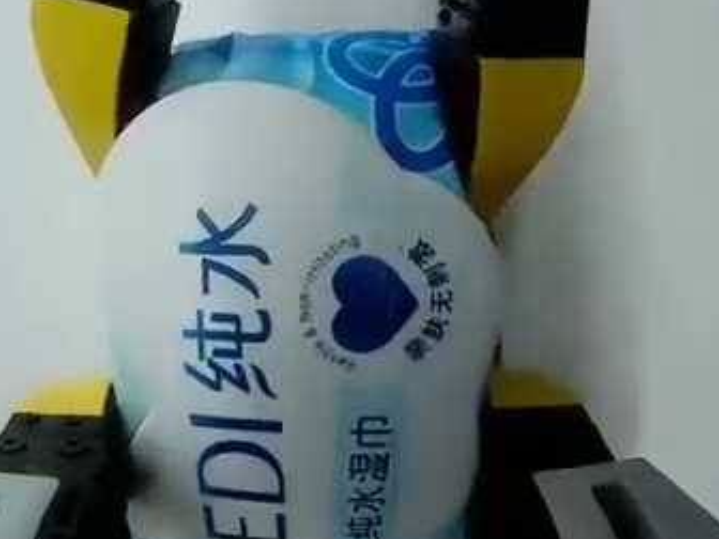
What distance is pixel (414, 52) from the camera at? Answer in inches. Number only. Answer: 3.2
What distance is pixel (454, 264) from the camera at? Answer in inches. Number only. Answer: 3.1
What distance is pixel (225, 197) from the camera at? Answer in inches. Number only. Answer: 2.8
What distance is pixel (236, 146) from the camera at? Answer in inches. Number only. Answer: 2.8
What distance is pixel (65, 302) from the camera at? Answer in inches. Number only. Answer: 5.4
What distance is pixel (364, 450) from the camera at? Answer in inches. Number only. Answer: 3.1
